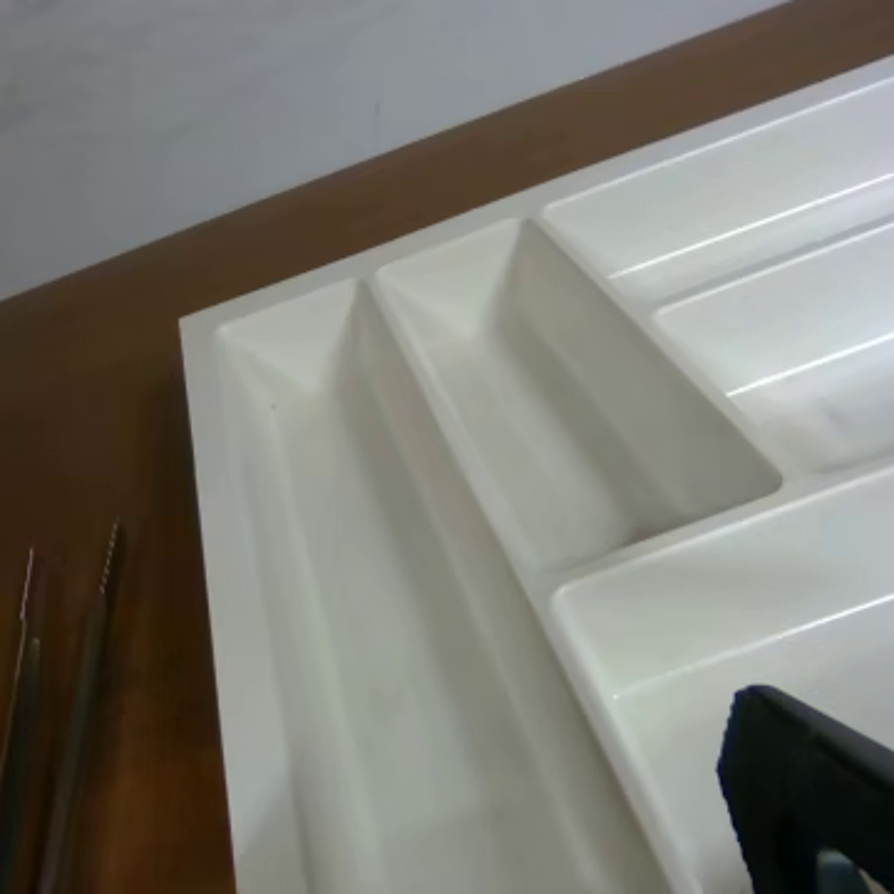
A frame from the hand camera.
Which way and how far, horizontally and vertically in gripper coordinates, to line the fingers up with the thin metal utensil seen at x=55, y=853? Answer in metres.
0.094 metres to the left, 0.159 metres down
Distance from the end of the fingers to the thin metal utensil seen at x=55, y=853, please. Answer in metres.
0.212 metres
